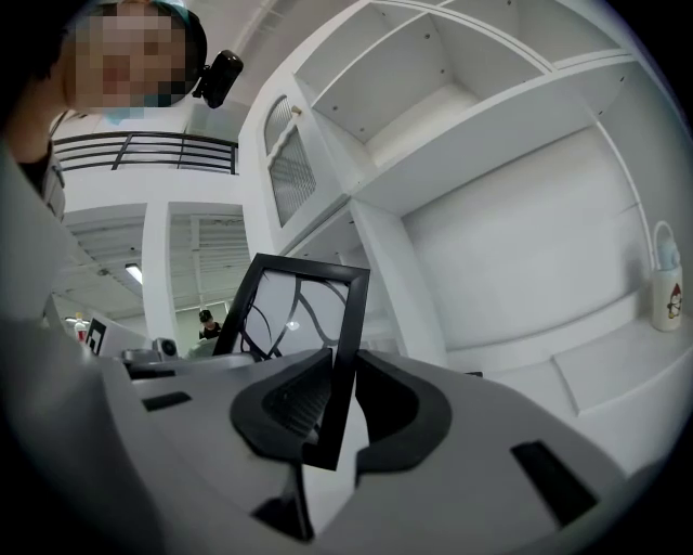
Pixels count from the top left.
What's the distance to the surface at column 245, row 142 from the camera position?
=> approx. 147 centimeters
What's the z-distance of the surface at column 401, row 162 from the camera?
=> approx. 21 centimeters
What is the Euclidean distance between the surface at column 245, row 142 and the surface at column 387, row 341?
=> approx. 246 centimeters
